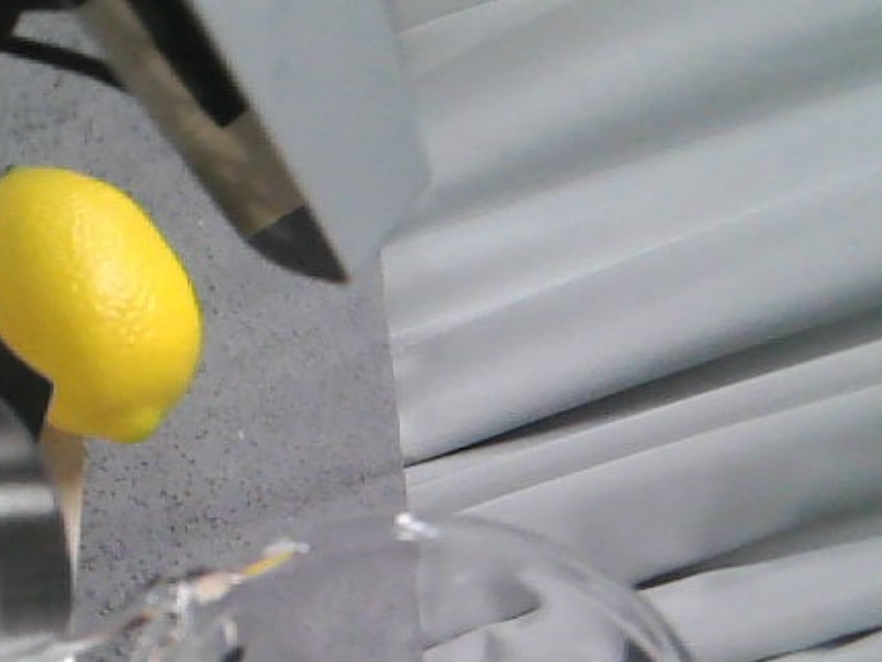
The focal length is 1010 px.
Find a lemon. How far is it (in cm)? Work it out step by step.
Pixel: (69, 271)
Endpoints: (5, 176), (163, 415)
Span in the image = √((163 - 5)² + (415 - 176)²) = 287 px
True span ≈ 8.3 cm
Distance from the camera = focal length × true span / span in the image = 1010 × 8.3 / 287 = 29.2 cm
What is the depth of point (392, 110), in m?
0.112
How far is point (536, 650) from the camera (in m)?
0.097
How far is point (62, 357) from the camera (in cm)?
29.0
